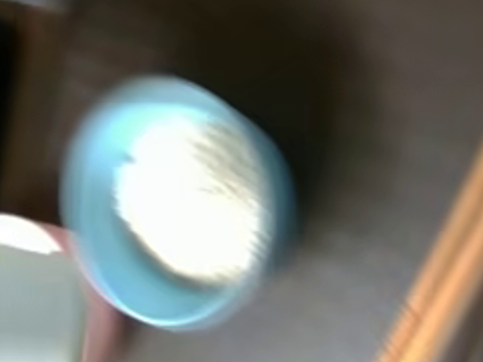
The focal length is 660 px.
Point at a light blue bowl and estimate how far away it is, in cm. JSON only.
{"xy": [159, 298], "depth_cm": 34.1}
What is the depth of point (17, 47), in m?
0.441
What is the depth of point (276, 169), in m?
0.321
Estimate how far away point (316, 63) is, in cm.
31.3
